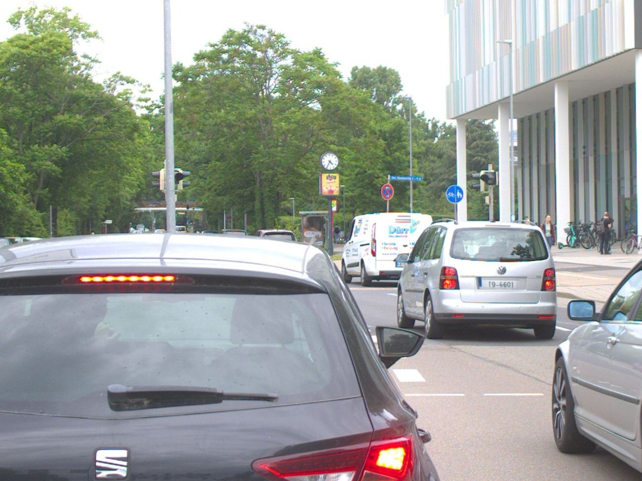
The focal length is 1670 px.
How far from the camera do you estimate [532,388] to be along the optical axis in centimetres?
1569

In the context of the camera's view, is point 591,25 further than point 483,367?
Yes

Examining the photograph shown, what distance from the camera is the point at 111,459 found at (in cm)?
409

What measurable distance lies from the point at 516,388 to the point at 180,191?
27127 millimetres

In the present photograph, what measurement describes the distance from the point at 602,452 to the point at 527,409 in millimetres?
3936

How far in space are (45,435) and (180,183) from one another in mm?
38180

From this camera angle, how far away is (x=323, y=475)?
4.23 meters

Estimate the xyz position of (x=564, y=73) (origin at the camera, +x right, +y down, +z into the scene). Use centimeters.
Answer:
(1163, -795, 8010)

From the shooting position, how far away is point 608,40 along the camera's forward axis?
71.3 m

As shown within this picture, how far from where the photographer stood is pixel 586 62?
7532 cm

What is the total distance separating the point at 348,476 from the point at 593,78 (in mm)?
77443

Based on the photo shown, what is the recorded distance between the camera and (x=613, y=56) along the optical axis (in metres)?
70.4

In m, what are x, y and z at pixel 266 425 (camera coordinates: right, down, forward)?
(-0.14, 0.46, 4.19)

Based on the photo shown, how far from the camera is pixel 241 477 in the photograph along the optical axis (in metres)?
4.12

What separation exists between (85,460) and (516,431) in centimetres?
865

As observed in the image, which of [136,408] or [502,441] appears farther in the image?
[502,441]

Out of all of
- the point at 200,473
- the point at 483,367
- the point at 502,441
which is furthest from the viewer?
the point at 483,367

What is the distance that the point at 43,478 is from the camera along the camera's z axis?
4.06 meters

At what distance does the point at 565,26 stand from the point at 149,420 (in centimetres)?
7679

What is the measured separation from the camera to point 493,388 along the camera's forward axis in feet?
51.6

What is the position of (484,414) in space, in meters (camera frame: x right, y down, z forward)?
(1.30, 1.38, 13.35)

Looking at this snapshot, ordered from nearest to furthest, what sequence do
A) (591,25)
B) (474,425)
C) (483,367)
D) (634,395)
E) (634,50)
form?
(634,395), (474,425), (483,367), (634,50), (591,25)

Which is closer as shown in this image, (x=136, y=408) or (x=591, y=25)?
(x=136, y=408)
